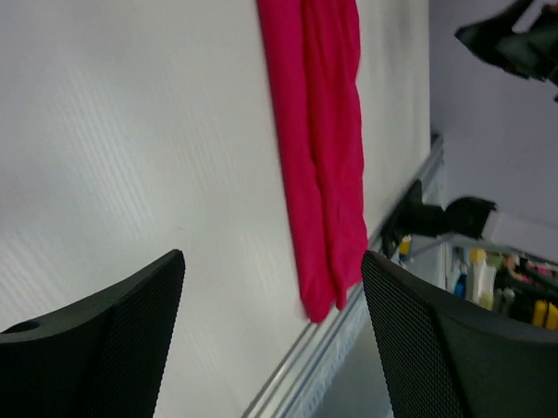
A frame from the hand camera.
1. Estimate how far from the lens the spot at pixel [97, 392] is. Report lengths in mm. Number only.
76
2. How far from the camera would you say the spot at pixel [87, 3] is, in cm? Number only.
20.0
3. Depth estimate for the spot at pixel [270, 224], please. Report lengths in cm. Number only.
36.1
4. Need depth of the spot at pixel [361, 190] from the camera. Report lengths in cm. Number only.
50.3
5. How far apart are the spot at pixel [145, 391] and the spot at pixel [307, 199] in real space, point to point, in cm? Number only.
30.5
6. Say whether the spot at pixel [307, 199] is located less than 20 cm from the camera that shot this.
no
